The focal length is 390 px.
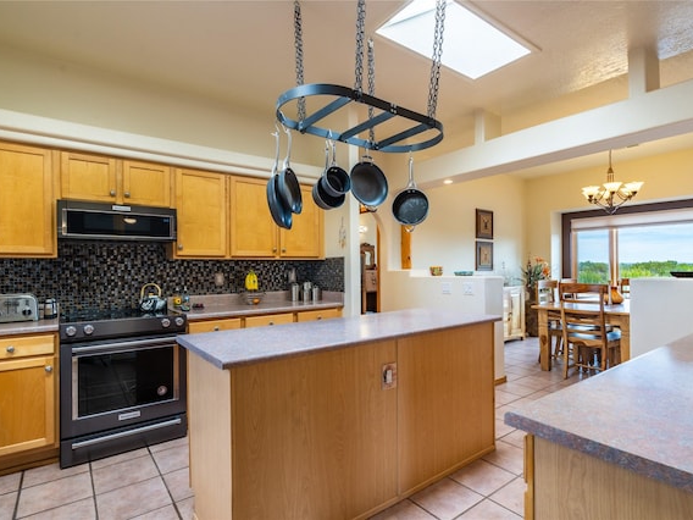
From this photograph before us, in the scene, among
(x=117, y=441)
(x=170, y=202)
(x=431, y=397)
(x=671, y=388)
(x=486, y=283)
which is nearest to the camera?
(x=671, y=388)

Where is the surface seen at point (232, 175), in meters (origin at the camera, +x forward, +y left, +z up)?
(3.69, 1.09, 0.81)

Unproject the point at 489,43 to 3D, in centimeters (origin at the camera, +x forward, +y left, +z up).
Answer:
(284, -105, 158)

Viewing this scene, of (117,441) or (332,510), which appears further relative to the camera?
(117,441)

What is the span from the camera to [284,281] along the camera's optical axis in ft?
14.3

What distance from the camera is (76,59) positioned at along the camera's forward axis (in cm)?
296

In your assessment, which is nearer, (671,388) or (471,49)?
(671,388)

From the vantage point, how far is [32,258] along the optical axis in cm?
285

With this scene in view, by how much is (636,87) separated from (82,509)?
14.5 ft

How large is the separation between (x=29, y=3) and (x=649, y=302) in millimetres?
4913

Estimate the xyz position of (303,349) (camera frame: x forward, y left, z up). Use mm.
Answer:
(1721, 192, -398)

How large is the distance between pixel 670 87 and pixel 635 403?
274cm

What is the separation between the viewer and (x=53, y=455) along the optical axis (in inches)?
102

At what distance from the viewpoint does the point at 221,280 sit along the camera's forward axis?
12.6ft

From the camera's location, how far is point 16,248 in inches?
106

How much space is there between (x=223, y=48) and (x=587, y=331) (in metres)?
4.42

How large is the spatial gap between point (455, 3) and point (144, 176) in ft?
8.68

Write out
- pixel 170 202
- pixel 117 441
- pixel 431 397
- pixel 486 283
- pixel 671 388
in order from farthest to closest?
pixel 486 283, pixel 170 202, pixel 117 441, pixel 431 397, pixel 671 388

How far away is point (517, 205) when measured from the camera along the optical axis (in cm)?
747

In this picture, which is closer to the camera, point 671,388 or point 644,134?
point 671,388

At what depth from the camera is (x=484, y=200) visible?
6734 millimetres

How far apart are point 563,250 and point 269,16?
272 inches

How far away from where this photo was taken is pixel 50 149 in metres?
2.84
